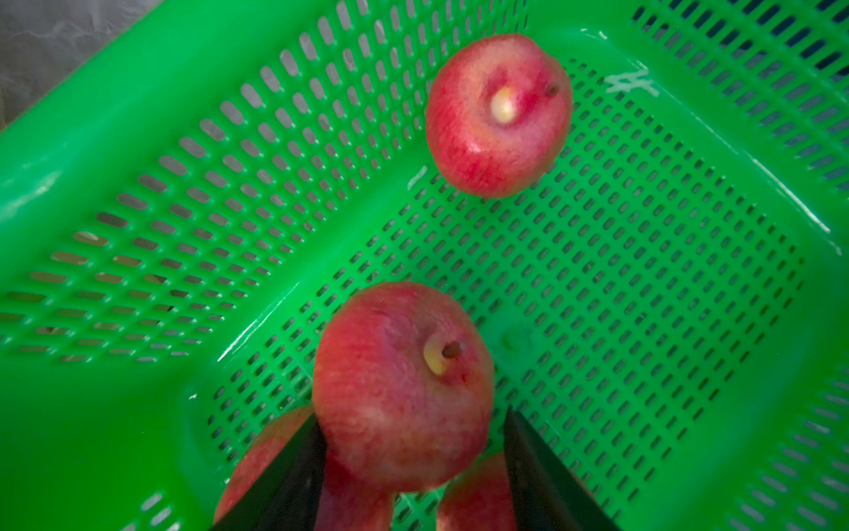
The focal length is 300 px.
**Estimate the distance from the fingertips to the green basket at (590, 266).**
approximately 11.7 centimetres

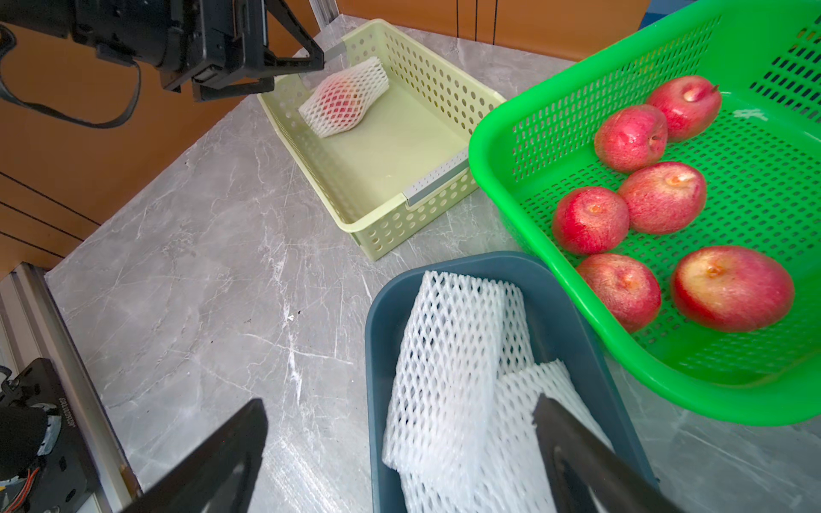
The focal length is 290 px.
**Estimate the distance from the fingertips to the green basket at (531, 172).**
approximately 31.0 centimetres

